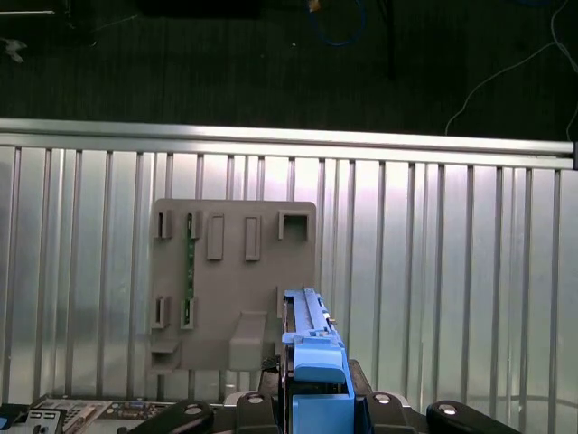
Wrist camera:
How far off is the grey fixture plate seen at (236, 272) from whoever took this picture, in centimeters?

45.2cm

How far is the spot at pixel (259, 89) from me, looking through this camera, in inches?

49.6in

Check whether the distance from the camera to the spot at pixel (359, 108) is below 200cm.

Yep

